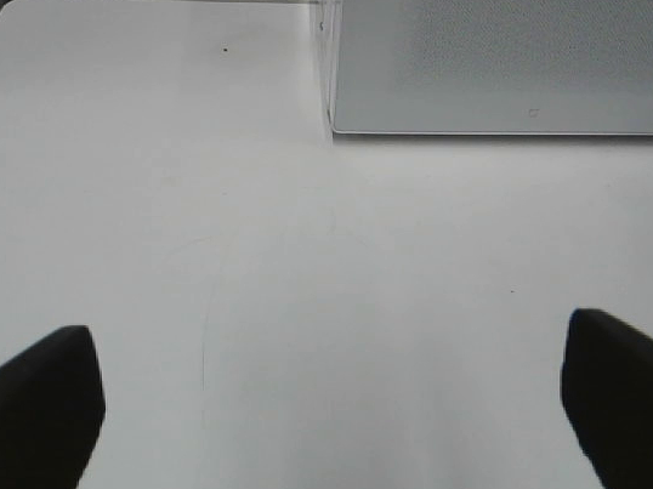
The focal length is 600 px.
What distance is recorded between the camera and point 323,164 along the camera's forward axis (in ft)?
1.699

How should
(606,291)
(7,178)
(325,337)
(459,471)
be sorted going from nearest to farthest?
1. (459,471)
2. (325,337)
3. (606,291)
4. (7,178)

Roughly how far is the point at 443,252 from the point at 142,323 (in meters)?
0.225

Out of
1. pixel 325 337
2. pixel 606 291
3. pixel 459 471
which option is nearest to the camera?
pixel 459 471

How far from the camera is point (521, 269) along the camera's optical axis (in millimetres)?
452

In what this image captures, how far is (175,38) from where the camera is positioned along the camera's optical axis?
632 mm

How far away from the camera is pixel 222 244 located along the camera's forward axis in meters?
0.457

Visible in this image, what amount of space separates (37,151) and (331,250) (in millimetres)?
269

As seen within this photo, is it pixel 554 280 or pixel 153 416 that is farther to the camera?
pixel 554 280

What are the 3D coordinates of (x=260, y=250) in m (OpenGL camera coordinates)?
(-0.050, -0.005, -0.454)

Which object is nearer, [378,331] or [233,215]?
[378,331]

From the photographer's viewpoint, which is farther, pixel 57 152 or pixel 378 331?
pixel 57 152

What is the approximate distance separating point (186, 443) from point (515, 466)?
0.638 ft

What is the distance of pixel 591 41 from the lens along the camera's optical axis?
1.535 feet

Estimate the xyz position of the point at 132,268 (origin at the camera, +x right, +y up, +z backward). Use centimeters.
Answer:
(-14.0, -1.7, -43.8)

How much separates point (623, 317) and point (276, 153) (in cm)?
30.3

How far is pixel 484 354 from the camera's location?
1.330 feet

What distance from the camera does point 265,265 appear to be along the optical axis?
0.446 metres

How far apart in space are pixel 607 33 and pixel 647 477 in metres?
0.451

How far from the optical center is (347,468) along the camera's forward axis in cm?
35.4

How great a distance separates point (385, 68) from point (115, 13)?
1.149 ft

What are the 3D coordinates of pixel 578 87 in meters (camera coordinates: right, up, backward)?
(0.212, 0.132, -0.501)

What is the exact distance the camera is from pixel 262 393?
381 millimetres
